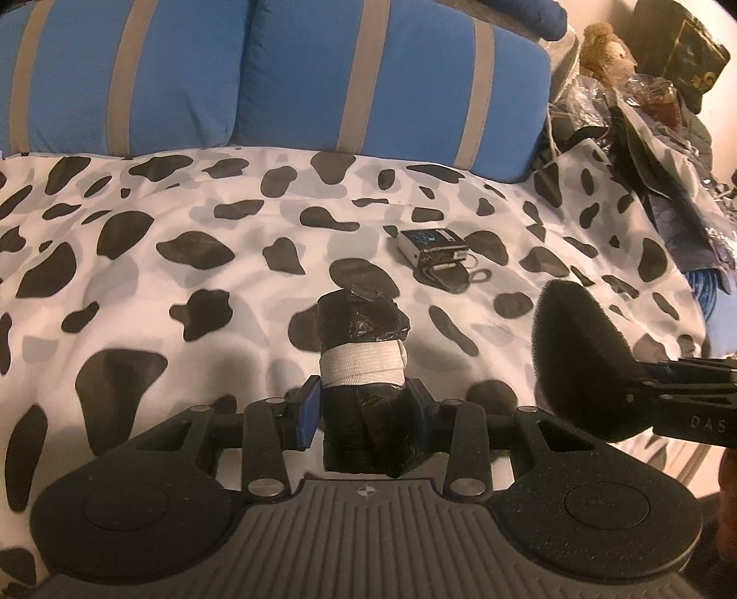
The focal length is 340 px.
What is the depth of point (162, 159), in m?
0.426
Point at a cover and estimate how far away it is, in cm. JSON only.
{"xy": [138, 286], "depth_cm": 26.2}
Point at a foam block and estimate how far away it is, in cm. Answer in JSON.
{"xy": [581, 360], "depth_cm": 18.8}
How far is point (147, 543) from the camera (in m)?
0.039
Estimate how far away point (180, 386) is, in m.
0.217
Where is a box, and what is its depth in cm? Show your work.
Location: (433, 244)
Edges: (400, 250), (467, 246)
Span in pixels = √((467 − 400)² + (250 − 246)²) = 67 px
True span ≈ 8.1 cm
Depth = focal length × true span / span in pixels = 340 × 8.1 / 67 = 41.1 cm
